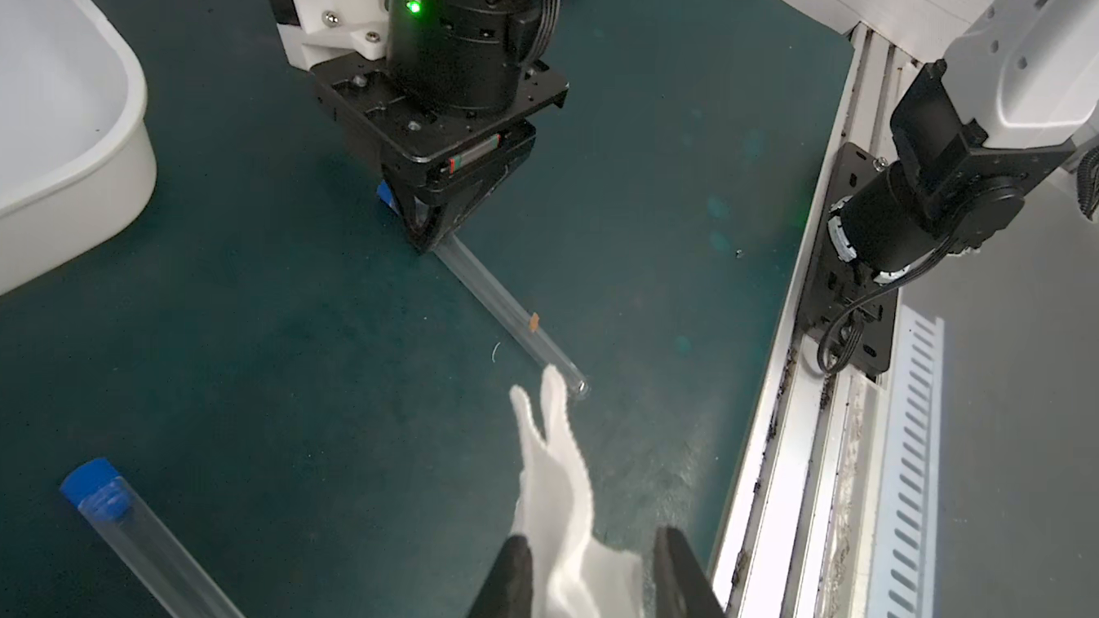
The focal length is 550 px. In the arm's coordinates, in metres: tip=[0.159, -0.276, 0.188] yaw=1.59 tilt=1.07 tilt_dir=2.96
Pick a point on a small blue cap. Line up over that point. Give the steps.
Small blue cap: at (94, 485)
Where the gripper would land: (595, 569)
Offset right in the picture ≈ -0.143 m
Offset up in the picture ≈ 0.038 m
Picture right, in the arm's axes = (cos(yaw), sin(yaw)) = (cos(1.59), sin(1.59)) = (-0.019, 1.000)
Picture up, in the arm's axes = (-sin(yaw), cos(yaw)) = (-1.000, -0.019)
Move = offset right × picture right + offset up × picture up = -0.143 × (-0.019, 1.000) + 0.038 × (-1.000, -0.019) = (-0.035, -0.144) m
Goal = tip + move = (0.159, -0.276) + (-0.035, -0.144) = (0.124, -0.420) m
Length of the move = √((-0.035)² + (-0.144)²) = 0.148 m
Lined up to begin with (within 0.02 m)? 0.148 ≥ 0.02, so no
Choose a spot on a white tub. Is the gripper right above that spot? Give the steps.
White tub: at (24, 70)
Where the gripper would land: (595, 569)
Offset right in the picture ≈ -0.249 m
Offset up in the picture ≈ 0.222 m
Picture right, in the arm's axes = (cos(yaw), sin(yaw)) = (cos(1.59), sin(1.59)) = (-0.019, 1.000)
Picture up, in the arm's axes = (-sin(yaw), cos(yaw)) = (-1.000, -0.019)
Move = offset right × picture right + offset up × picture up = -0.249 × (-0.019, 1.000) + 0.222 × (-1.000, -0.019) = (-0.217, -0.253) m
Goal = tip + move = (0.159, -0.276) + (-0.217, -0.253) = (-0.058, -0.529) m
Length of the move = √((-0.217)² + (-0.253)²) = 0.333 m
Lined up (within 0.02 m)? 0.333 ≥ 0.02, so no
